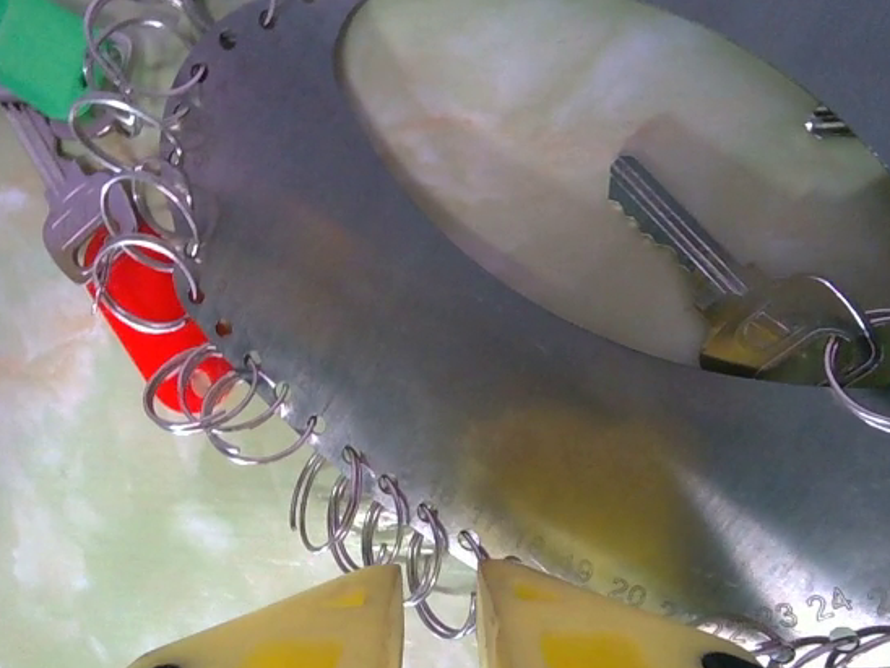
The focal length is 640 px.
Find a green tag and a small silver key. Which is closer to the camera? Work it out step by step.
Green tag: at (25, 43), depth ≈ 14.0 cm
Small silver key: at (765, 319), depth ≈ 10.7 cm
Depths: 10.7 < 14.0
Closer to the camera: small silver key
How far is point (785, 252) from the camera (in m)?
0.10
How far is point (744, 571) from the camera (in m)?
0.11
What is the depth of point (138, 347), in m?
0.14
